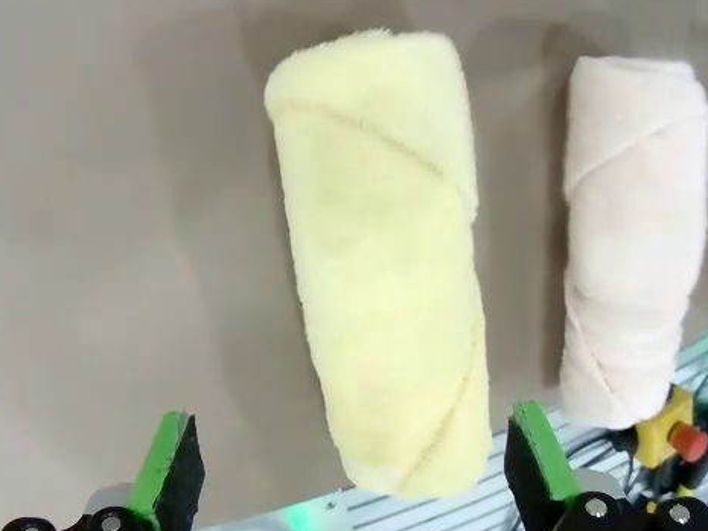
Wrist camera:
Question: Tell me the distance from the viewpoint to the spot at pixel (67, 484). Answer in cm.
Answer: 26.7 cm

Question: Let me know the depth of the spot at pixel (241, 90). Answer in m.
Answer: 0.234 m

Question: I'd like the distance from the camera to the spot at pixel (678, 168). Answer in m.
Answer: 0.238 m

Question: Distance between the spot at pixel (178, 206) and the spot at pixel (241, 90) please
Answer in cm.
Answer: 5.9 cm

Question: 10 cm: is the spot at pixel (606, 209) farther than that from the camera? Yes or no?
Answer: yes

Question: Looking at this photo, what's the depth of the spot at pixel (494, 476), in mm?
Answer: 569 mm

